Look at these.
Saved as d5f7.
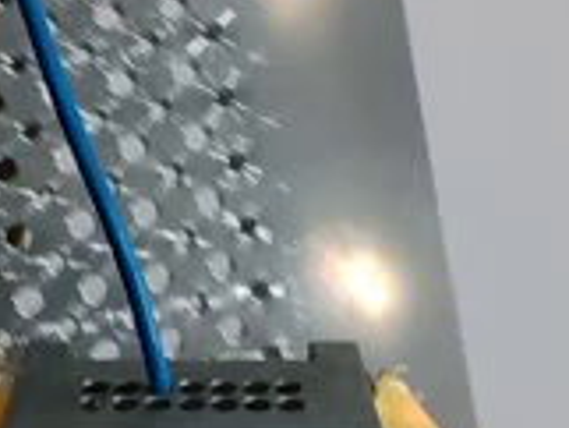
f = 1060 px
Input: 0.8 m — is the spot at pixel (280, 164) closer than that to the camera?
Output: Yes.
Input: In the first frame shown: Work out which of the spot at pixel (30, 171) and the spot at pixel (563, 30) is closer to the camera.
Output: Should be the spot at pixel (30, 171).
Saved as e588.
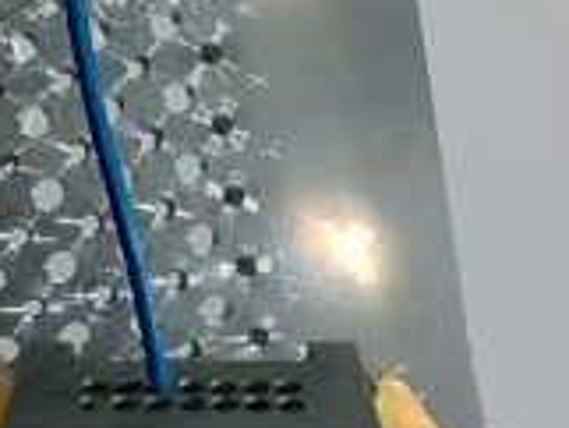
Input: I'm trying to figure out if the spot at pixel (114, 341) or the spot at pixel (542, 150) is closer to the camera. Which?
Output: The spot at pixel (114, 341) is nearer the lens.
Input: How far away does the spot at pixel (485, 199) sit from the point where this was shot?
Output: 0.330 m, roughly.
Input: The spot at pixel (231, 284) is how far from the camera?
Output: 0.295 m, roughly.
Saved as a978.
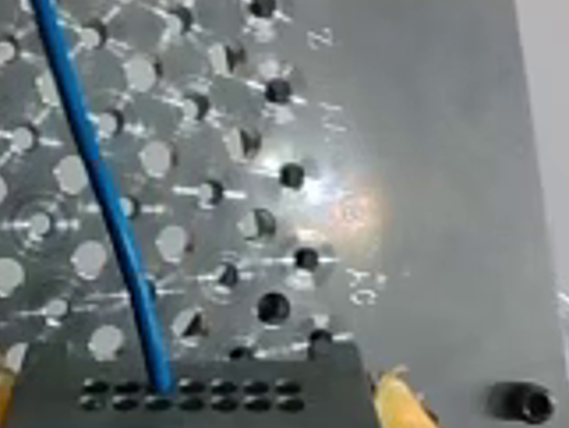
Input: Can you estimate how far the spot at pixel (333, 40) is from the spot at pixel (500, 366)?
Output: I'd say 0.089 m.
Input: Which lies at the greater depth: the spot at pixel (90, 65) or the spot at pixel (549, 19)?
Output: The spot at pixel (549, 19) is further.
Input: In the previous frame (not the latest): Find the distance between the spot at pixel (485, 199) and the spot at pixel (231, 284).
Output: I get 0.086 m.
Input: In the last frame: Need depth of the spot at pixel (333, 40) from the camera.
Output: It's 0.254 m away.
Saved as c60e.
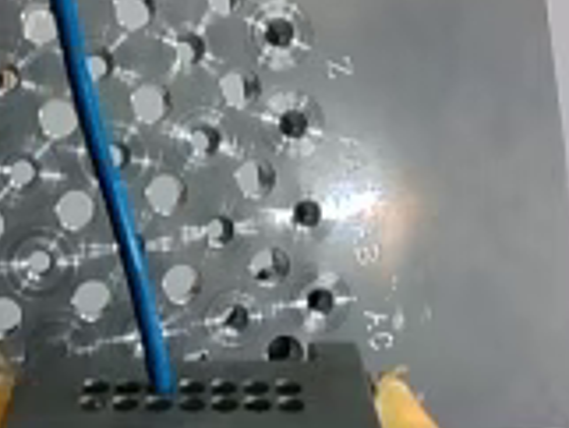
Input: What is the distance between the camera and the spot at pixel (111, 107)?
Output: Depth: 0.226 m.
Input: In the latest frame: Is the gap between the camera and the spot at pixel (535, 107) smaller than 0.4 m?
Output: Yes.
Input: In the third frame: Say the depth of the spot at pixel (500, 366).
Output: It's about 0.268 m away.
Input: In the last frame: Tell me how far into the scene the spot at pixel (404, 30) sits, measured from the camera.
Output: I'd estimate 0.242 m.
